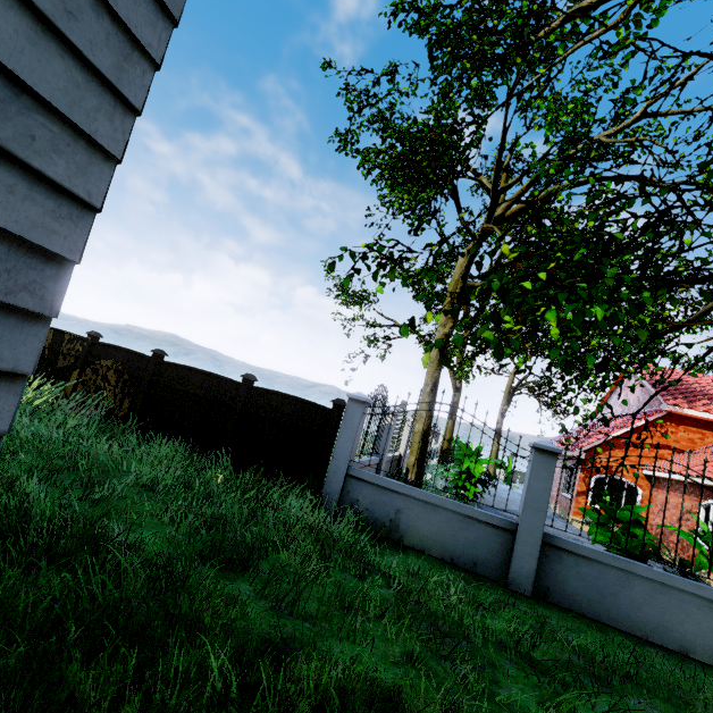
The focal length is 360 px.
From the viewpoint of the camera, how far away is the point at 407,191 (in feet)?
38.0

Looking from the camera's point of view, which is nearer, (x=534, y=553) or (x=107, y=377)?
(x=534, y=553)

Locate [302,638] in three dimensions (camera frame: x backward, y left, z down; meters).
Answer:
(-2.94, 0.44, 2.29)

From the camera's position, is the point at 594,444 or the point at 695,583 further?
the point at 594,444

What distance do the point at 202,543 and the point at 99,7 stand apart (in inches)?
179

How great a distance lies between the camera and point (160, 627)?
272cm

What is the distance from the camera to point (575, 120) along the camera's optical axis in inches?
223

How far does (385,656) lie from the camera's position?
10.2ft

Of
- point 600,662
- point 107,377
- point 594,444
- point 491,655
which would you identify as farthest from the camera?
point 594,444

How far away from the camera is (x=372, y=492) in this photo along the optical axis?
21.6ft

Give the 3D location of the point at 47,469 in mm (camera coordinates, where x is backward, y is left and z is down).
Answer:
(-4908, 4193, 1534)

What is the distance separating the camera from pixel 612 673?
3.73 meters

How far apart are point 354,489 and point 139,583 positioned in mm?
4183

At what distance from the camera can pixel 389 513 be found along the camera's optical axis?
6.41 m

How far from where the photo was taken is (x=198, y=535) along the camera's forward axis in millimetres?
4362

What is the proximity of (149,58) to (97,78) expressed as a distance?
31 cm

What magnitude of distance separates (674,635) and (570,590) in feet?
4.30

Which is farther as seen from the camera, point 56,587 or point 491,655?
point 491,655

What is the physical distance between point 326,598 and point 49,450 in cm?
528

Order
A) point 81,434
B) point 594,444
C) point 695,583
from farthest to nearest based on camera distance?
point 594,444 → point 81,434 → point 695,583

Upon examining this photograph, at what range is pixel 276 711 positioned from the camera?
228cm

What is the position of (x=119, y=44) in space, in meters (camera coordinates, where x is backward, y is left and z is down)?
(-1.53, 1.00, -1.31)

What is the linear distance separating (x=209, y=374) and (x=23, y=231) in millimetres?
7143
